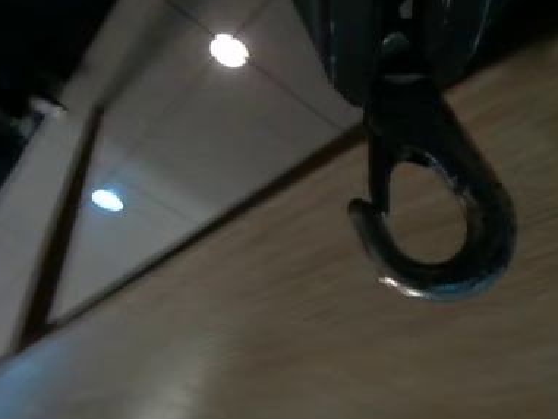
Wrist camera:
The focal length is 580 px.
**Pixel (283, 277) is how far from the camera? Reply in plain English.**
That's 0.192 m.

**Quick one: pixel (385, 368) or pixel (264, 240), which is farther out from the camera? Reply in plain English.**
It would be pixel (385, 368).

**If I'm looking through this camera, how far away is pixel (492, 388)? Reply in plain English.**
0.227 m.

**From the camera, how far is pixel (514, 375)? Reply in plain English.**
0.213 m from the camera.

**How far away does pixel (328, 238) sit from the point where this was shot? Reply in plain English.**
It's roughly 0.166 m from the lens.

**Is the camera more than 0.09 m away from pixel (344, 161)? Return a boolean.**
True

